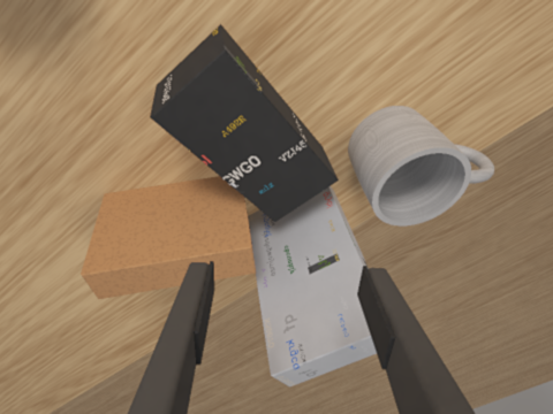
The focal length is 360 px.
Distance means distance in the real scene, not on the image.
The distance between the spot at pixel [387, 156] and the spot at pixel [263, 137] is 0.088 m.
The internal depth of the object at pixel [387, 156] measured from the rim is 0.064 m.
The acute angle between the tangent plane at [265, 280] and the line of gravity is 0°.
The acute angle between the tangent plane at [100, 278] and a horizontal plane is 1°.
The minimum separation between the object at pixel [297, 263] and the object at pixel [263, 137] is 0.020 m.
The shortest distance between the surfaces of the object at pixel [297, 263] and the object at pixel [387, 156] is 0.023 m.
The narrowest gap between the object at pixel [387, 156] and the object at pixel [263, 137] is 0.020 m.
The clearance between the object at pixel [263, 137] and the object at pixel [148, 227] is 0.007 m.
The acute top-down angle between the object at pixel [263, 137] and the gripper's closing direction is 50°.
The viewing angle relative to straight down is 43°.
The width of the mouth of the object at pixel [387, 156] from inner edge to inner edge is 0.064 m.
